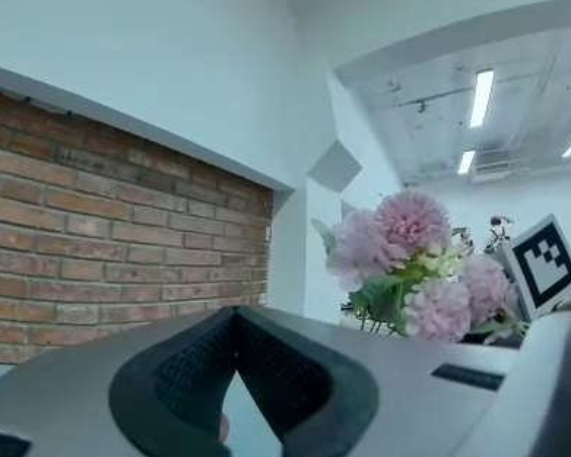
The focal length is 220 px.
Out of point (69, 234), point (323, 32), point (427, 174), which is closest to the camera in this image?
point (69, 234)

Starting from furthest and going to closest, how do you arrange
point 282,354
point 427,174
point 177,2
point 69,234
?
point 427,174 → point 177,2 → point 69,234 → point 282,354

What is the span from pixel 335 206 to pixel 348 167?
22.4 cm

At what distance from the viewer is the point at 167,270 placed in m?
0.626

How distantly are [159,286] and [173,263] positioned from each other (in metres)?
0.085

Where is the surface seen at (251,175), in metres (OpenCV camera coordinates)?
(-0.127, -0.206, 0.840)

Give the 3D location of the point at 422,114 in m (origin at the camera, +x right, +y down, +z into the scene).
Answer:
(2.032, -1.526, 2.794)

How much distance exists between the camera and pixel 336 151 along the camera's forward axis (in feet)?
3.283

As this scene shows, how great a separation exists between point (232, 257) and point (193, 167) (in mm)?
387

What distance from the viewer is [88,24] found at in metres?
0.263

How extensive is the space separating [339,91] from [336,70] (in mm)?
165

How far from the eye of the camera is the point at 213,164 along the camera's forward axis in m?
0.720

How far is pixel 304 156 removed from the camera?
3.332ft

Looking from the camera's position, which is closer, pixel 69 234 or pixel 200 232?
pixel 69 234

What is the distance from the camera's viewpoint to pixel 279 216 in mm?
1058

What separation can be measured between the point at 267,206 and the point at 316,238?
27.2 cm

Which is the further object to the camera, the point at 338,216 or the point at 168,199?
the point at 338,216

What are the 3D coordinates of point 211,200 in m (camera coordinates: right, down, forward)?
(-0.273, -0.101, 0.779)

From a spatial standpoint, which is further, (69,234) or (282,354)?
(69,234)

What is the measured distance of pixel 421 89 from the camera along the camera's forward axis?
2344mm

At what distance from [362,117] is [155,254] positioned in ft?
8.726

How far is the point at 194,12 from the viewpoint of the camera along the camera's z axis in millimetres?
541

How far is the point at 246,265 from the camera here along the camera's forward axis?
36.63 inches
